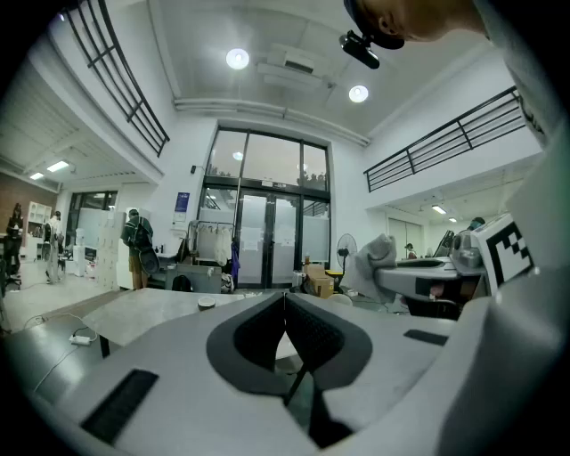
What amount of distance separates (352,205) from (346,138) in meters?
2.32

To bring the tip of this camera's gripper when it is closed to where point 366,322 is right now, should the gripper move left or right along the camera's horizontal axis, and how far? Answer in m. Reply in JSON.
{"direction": "right", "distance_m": 0.035}

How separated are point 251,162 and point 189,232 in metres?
2.32

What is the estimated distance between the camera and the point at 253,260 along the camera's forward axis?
10.345 ft

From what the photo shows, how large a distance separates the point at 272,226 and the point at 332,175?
7.655 ft

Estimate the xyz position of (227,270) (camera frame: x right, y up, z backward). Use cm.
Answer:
(-117.8, -89.3, -263.6)

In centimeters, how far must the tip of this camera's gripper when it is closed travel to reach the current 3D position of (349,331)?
6.3

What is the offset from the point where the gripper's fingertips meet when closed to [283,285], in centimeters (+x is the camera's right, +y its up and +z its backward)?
(-1.5, -141.3, -315.5)

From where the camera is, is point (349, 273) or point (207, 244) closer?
point (349, 273)

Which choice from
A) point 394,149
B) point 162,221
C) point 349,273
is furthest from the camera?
point 394,149

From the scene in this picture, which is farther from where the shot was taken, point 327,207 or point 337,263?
point 327,207

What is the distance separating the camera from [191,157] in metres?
2.63

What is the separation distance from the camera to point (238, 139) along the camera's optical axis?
10.875 ft

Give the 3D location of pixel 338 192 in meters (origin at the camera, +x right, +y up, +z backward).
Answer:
(1.544, 0.983, -3.578)

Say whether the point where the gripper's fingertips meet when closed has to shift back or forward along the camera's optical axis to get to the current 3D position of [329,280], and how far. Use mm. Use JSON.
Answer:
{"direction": "forward", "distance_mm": 2574}

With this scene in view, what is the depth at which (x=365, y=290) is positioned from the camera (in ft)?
0.50

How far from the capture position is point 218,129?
315.9 centimetres

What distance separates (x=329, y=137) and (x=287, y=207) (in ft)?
9.04

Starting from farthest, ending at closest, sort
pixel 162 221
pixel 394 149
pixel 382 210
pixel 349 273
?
pixel 382 210
pixel 394 149
pixel 162 221
pixel 349 273

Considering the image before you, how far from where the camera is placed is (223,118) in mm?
2890

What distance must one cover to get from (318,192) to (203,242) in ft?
10.62

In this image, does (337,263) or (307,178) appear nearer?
(337,263)

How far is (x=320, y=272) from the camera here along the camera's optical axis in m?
2.95

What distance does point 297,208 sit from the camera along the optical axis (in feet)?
11.80

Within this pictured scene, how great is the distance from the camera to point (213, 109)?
102.09 inches

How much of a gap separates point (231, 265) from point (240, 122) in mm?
3701

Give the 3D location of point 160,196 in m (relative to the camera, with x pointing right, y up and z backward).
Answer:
(-2.758, 0.704, -2.364)
